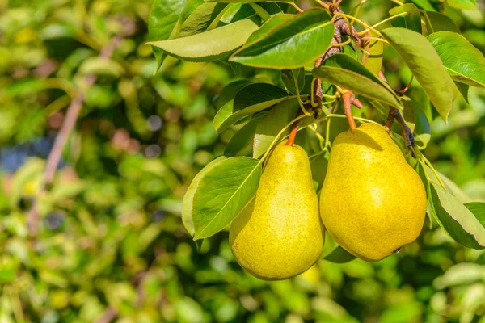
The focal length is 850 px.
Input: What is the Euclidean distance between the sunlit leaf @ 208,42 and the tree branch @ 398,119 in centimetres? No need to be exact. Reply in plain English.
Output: It's about 16cm.
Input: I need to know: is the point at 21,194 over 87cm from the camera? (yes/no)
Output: Yes
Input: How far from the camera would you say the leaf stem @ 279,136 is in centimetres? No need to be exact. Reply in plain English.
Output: I'd say 62cm.
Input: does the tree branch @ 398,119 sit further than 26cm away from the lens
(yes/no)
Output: Yes
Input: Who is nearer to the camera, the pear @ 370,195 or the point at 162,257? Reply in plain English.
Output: the pear @ 370,195
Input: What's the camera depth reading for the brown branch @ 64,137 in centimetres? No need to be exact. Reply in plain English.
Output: 117cm, roughly.
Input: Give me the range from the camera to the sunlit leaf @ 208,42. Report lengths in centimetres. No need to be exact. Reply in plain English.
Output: About 57cm from the camera.
